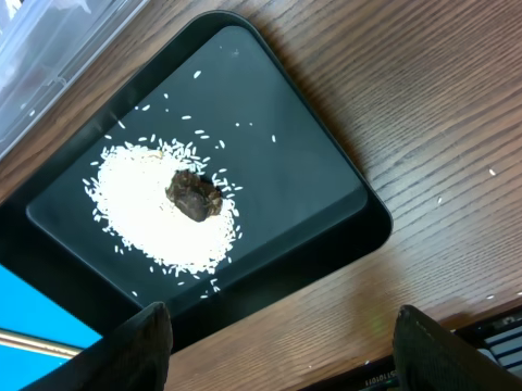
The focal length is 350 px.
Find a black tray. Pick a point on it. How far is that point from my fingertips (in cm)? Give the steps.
Where the fingertips would meet: pixel (279, 323), depth: about 9.5 cm
Black tray: pixel (313, 221), depth: about 29.0 cm
Ahead = object depth - fingertip depth = 29.0 - 9.5 = 19.5 cm
Right of the fingertips: about 2.7 cm
Down from the fingertips: about -1.3 cm
Distance = sqrt(ahead^2 + right^2 + down^2) = sqrt(19.5^2 + 2.7^2 + (-1.3)^2) = 19.7 cm
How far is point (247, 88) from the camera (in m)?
0.238
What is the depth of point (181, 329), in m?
0.341
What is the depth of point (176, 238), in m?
0.305
